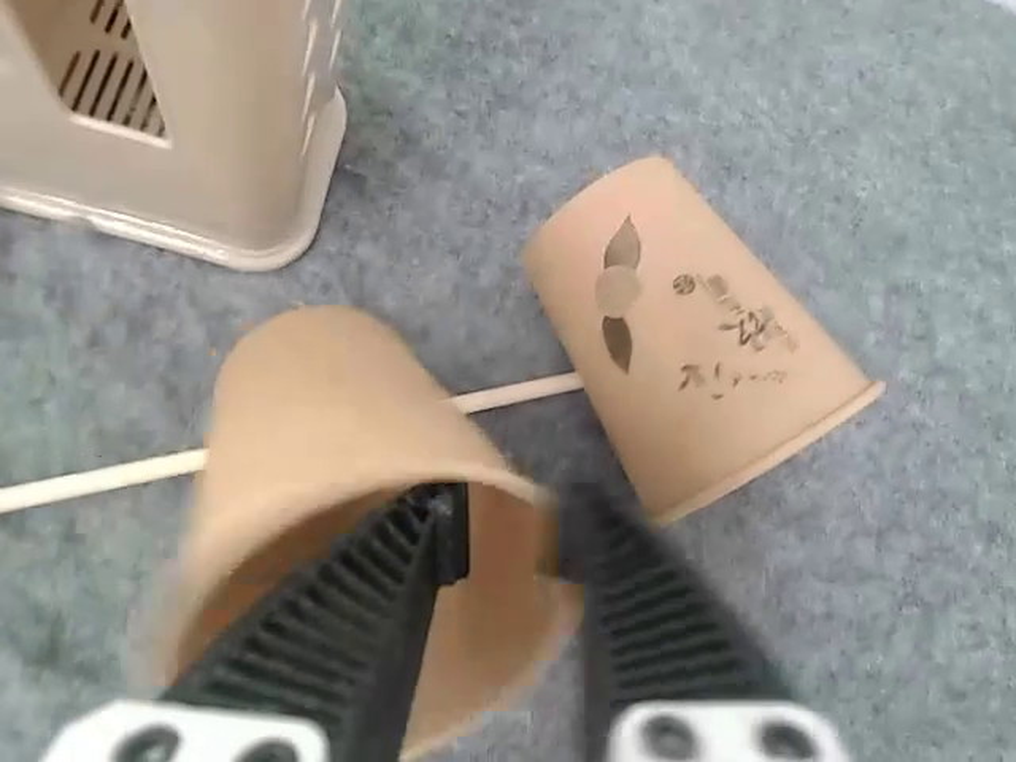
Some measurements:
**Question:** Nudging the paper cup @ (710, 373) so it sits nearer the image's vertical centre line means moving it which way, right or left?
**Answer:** left

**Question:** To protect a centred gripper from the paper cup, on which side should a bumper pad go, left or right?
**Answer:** right

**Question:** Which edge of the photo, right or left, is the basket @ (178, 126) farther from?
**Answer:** right

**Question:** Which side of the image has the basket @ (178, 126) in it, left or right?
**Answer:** left

